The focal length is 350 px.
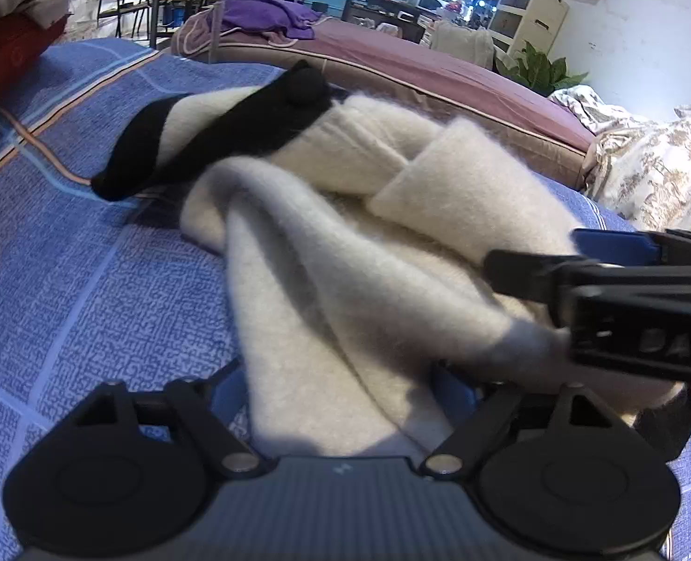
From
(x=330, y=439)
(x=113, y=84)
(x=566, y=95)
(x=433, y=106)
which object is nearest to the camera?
(x=330, y=439)

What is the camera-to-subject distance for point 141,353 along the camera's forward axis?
13.5cm

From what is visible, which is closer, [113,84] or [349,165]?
[349,165]

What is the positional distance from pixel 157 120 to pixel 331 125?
96 mm

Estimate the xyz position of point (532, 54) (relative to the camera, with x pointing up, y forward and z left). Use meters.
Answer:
(1.454, 1.688, -1.212)

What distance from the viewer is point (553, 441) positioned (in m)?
0.061

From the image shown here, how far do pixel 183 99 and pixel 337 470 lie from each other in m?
0.187

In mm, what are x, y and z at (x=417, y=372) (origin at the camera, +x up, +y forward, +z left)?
(-35, 131, -28)

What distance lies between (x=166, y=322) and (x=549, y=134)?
1.027 metres

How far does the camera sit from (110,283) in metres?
0.151

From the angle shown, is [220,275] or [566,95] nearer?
[220,275]

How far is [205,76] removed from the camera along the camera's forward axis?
29.6 cm

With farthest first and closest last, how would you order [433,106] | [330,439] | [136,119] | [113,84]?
[433,106] > [113,84] > [136,119] > [330,439]

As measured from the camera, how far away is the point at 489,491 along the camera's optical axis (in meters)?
0.052

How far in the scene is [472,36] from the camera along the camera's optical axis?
72.42 inches

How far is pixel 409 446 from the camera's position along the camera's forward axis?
123 millimetres

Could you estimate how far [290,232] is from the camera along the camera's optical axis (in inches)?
5.38

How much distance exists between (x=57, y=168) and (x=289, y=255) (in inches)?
7.95

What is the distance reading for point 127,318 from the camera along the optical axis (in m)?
0.143

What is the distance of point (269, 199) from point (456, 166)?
0.262 feet

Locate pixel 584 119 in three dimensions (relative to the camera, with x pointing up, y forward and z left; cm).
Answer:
(72.6, 119.2, -107.9)

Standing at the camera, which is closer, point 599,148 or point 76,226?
point 76,226

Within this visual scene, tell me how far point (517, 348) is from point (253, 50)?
0.787m
